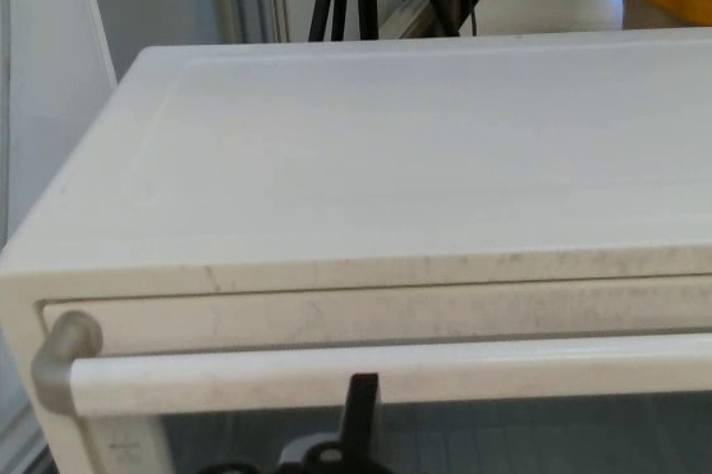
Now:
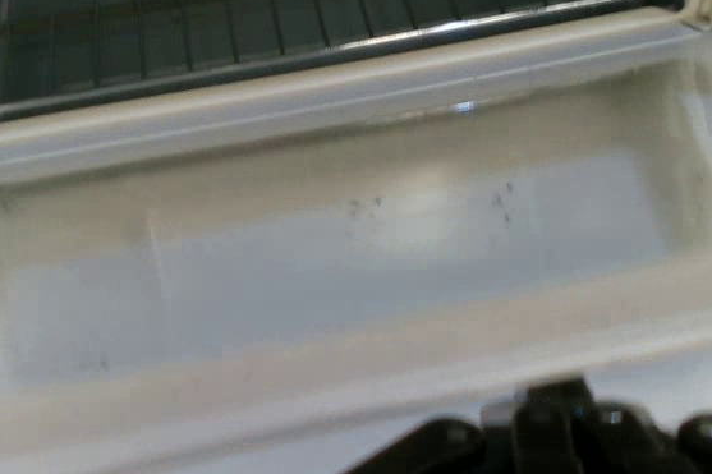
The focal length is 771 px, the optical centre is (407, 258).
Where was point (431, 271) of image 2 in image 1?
out of view
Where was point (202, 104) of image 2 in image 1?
out of view
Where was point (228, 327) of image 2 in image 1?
out of view
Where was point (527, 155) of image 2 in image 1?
out of view
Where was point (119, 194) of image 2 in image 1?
out of view
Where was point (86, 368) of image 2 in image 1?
out of view
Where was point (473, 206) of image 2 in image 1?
out of view
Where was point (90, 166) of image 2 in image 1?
out of view
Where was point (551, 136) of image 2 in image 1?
out of view
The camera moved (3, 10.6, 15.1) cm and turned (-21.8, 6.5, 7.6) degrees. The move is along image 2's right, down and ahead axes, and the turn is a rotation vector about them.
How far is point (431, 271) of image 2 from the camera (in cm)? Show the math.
In image 1: out of view, so can't triangulate
Estimated depth ≈ 38.6 cm
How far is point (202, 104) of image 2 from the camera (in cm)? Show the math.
In image 1: out of view, so can't triangulate
Estimated depth ≈ 38.6 cm
